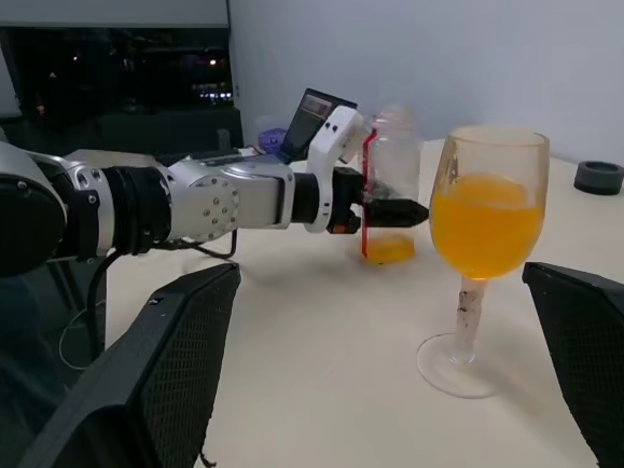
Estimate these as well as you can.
closer: the little orange-yellow drink at (485, 222) or the stem	little orange-yellow drink
the little orange-yellow drink at (485, 222) to the stem at (472, 289) straight line (centimetres)	5.7
the little orange-yellow drink at (485, 222) width (centimetres)	6.3
